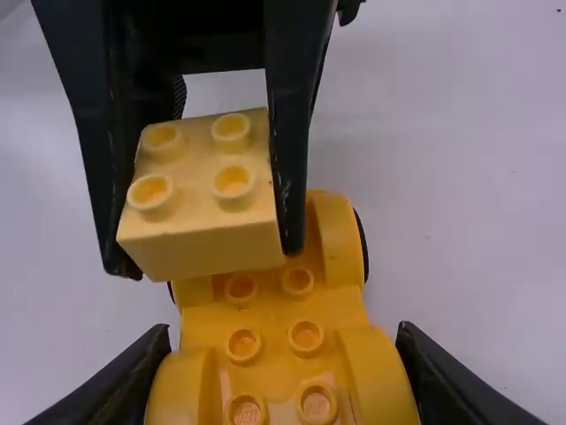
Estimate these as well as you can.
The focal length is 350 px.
Input: Compute the depth of the surface at column 545, row 272 in camera coordinates. A rough figure will do.
Output: Roughly 120 millimeters from the viewpoint.
Input: How much is the distance from the surface at column 355, row 131 to the surface at column 201, row 59? A rough figure will do.
Output: roughly 89 millimeters
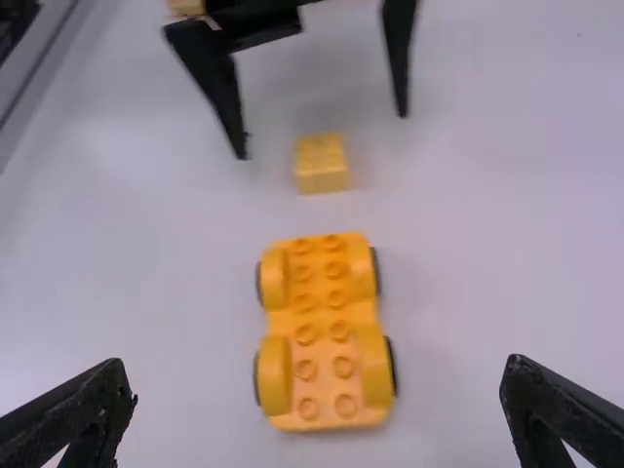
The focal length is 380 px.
Input: Compute the depth of the surface at column 402, row 291 in camera coordinates. A rough figure will do.
Output: Roughly 205 millimeters from the viewpoint.
Input: How much is the distance from the surface at column 233, row 108 to the surface at column 153, row 409? A rough figure will do.
Output: roughly 166 millimeters
